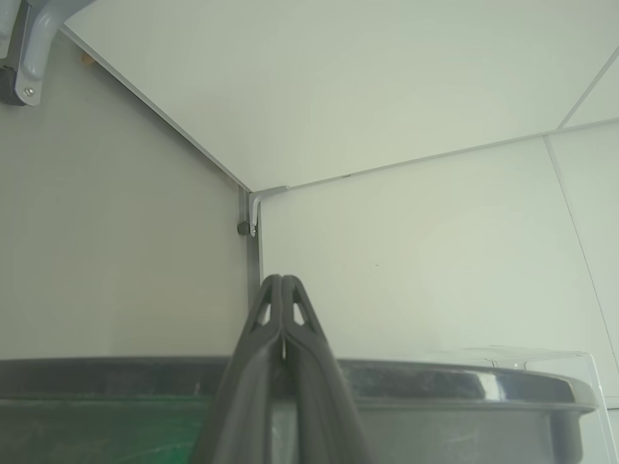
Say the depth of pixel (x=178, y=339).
29.8 inches

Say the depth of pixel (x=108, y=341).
22.9 inches

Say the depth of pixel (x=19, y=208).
19.2 inches

